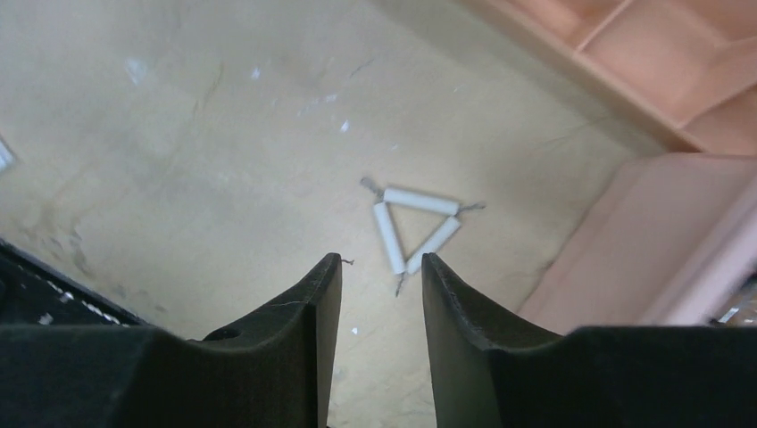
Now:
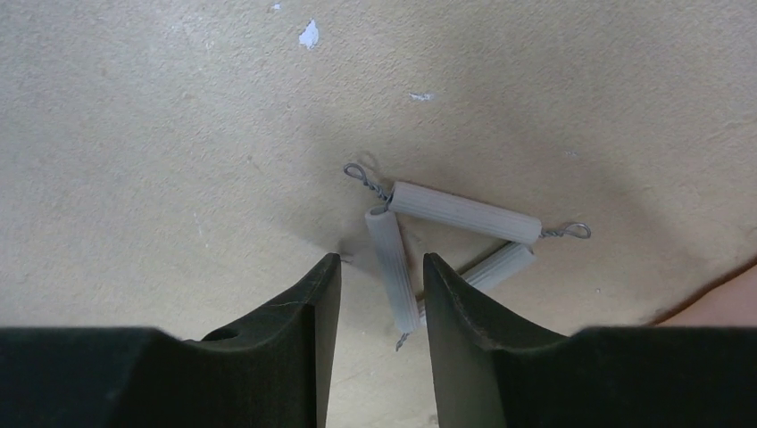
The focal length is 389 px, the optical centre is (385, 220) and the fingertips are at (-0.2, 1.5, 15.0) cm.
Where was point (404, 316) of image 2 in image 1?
[395, 262]
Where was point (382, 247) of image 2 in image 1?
[380, 220]
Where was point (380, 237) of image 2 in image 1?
[379, 215]
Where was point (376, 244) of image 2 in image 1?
[377, 219]
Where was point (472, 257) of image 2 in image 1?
[428, 224]
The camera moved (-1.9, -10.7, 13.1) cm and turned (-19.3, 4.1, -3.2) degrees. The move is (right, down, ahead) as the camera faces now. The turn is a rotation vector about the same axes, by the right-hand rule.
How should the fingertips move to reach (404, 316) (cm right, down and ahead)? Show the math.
Match in image 1: (395, 262)
Lens distortion: small
Without the rotation = (395, 262) rotated by (19.3, -4.1, 3.2) degrees = (368, 129)
Shift in y = 129 − 316 = -187 px
Pixels from centre = 129 − 220 = -91 px
Depth = (focal length × move down − pixels from centre × move ahead) ÷ shift = (389 × (-10.7) − (-91) × 13.1) ÷ (-187) = (-4162.3 − (-1192.1)) ÷ (-187) = -2970.2 ÷ (-187) = 15.9 cm
Right of the camera = (x − centre x) × depth ÷ focal length = (404 − 385) × 15.9 ÷ 389 = 0.8 cm
Down from the camera = (y − centre y) × depth ÷ focal length = (316 − 220) × 15.9 ÷ 389 = 3.9 cm
Offset = (right, down, depth) − fingertips = (0.8, 3.9, 15.9) − (-0.2, 1.5, 15.0) = (1.0, 2.4, 0.9) cm
Between the fingers? no
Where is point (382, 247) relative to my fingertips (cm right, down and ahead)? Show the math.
Match in image 1: (380, 220)
Lens distortion: small
Without the rotation = (380, 220) rotated by (19.3, -4.1, 3.2) degrees = (355, 82)
Shift in y = 82 − 247 = -165 px
Pixels from centre = 82 − 220 = -138 px
Depth = (focal length × move down − pixels from centre × move ahead) ÷ shift = (389 × (-10.7) − (-138) × 13.1) ÷ (-165) = (-4162.3 − (-1807.8)) ÷ (-165) = -2354.5 ÷ (-165) = 14.3 cm
Right of the camera = (x − centre x) × depth ÷ focal length = (382 − 385) × 14.3 ÷ 389 = -0.1 cm
Down from the camera = (y − centre y) × depth ÷ focal length = (247 − 220) × 14.3 ÷ 389 = 1.0 cm
Offset = (right, down, depth) − fingertips = (-0.1, 1.0, 14.3) − (-0.2, 1.5, 15.0) = (0.1, -0.5, -0.7) cm
Between the fingers? yes
